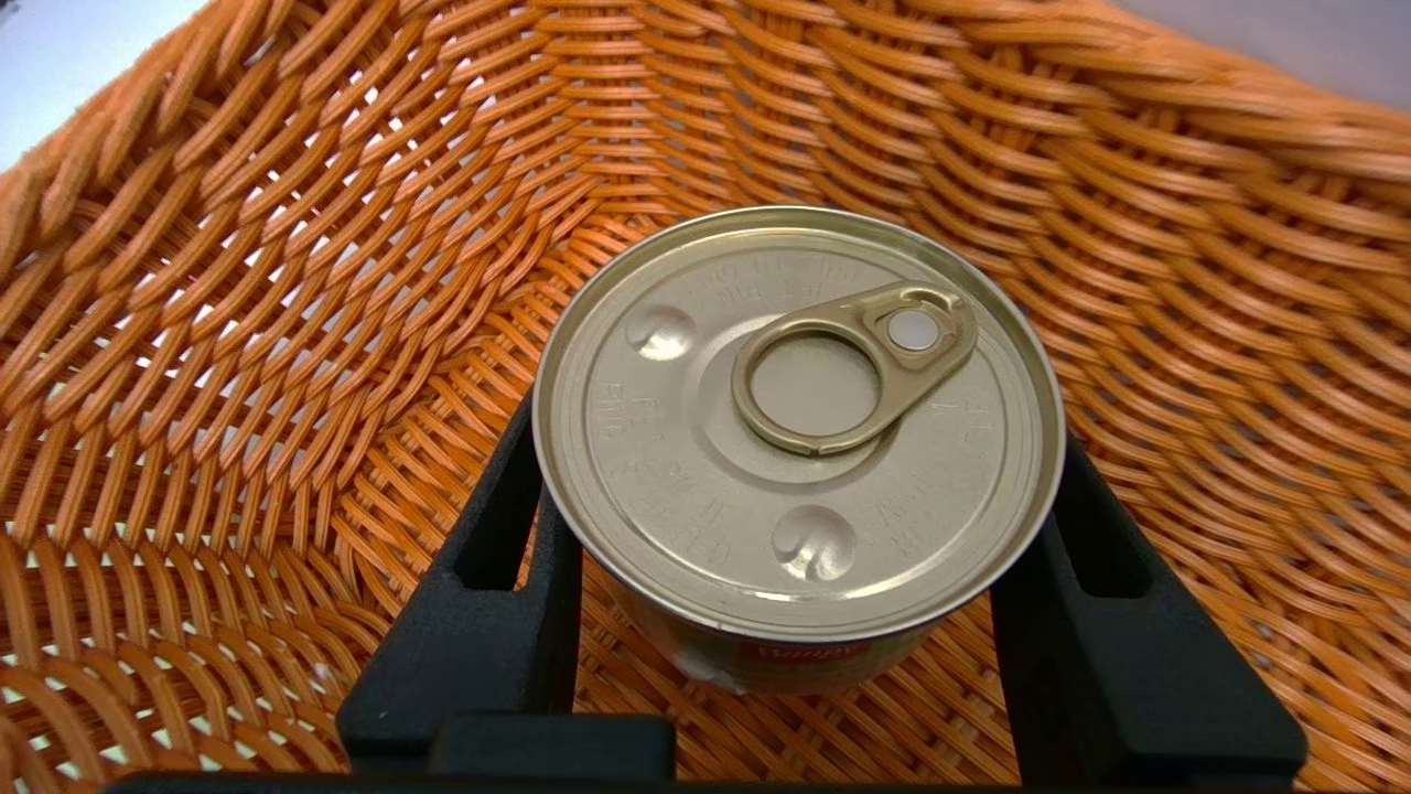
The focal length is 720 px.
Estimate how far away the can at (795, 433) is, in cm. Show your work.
Actual size ≈ 6.5 cm
Edges: (600, 562), (1006, 295)
Size in pixels = √((1006 - 600)² + (562 - 295)²) = 486 px
Distance from the camera = focal length · actual size / size in pixels = 720 · 6.5 / 486 = 9.6 cm
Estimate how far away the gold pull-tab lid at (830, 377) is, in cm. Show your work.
Actual size ≈ 3.4 cm
Edges: (737, 404), (977, 335)
Size in pixels = √((977 - 737)² + (404 - 335)²) = 250 px
Distance from the camera = focal length · actual size / size in pixels = 720 · 3.4 / 250 = 9.8 cm
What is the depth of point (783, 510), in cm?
8.6
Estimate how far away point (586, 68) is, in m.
0.17
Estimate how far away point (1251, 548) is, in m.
0.14
